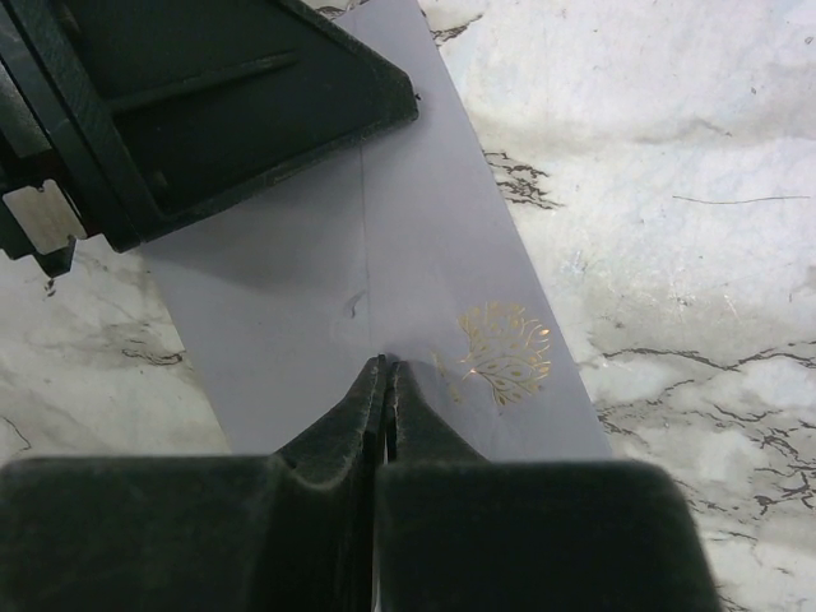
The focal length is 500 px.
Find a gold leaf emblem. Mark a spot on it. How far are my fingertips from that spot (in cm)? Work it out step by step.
Where the fingertips would meet: at (392, 375), depth ≈ 14.9 cm
Gold leaf emblem: at (508, 343), depth ≈ 14.9 cm
Ahead = object depth - fingertip depth = 14.9 - 14.9 = 0.0 cm
Right of the fingertips ≈ 3.4 cm
Down from the fingertips ≈ -0.9 cm
Straight-line distance = √(ahead² + right² + down²) = √(0.0² + 3.4² + (-0.9)²) = 3.5 cm
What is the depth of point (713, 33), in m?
0.136
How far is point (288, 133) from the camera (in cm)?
11.8
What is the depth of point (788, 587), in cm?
14.6
